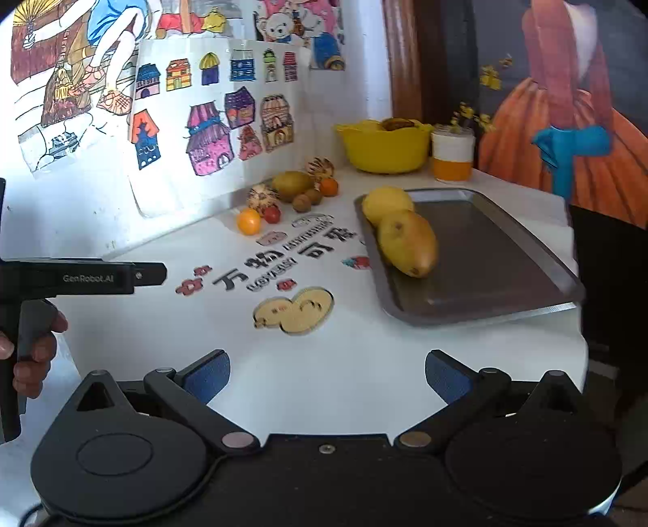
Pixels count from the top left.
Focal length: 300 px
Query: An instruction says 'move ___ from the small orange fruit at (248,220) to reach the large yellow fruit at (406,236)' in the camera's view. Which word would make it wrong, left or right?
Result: Left.
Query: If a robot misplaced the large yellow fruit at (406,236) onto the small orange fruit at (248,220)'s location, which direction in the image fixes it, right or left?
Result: Right.
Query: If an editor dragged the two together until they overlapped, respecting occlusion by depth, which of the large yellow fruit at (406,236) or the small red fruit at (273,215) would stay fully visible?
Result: The large yellow fruit.
